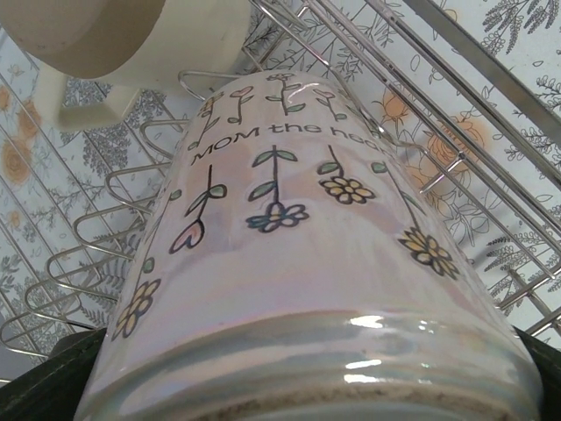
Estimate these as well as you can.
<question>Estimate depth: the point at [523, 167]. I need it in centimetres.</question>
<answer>Around 18.0 centimetres.</answer>
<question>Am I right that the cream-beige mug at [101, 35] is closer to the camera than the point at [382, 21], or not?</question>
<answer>Yes</answer>
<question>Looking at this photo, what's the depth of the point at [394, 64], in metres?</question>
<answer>Roughly 0.201 metres.</answer>
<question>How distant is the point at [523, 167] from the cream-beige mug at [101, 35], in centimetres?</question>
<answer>About 19.6 centimetres.</answer>
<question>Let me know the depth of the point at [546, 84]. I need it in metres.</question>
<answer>It's roughly 0.173 metres from the lens.</answer>
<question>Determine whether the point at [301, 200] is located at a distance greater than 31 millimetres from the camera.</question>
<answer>Yes</answer>
